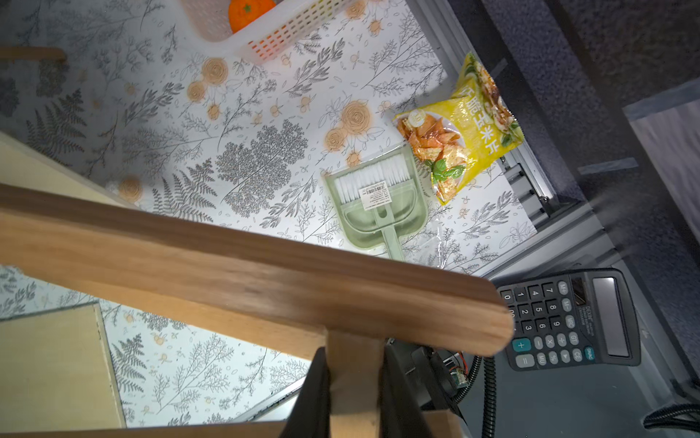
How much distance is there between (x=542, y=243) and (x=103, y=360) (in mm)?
700

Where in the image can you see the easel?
(227, 265)

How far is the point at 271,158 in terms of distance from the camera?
369mm

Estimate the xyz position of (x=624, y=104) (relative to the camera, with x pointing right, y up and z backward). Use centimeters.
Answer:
(27.0, 10.8, -24.3)

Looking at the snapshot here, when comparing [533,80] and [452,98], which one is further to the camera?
[533,80]

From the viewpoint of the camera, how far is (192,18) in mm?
274

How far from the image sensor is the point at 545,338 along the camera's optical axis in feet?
1.062

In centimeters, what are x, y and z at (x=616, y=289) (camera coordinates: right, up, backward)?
(32.0, -7.8, -29.7)

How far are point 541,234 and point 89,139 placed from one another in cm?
70.5

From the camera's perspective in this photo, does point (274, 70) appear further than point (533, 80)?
Yes

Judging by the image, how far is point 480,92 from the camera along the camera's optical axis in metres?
0.292

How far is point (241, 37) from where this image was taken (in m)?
0.270

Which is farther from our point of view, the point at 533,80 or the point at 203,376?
the point at 203,376

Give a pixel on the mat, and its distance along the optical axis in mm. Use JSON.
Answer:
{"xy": [265, 113], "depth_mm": 368}

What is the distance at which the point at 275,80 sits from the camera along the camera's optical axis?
366mm

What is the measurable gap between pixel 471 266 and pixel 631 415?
29.2 cm

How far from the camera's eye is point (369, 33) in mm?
355

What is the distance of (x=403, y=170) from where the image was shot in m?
0.342

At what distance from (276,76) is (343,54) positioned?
0.343ft
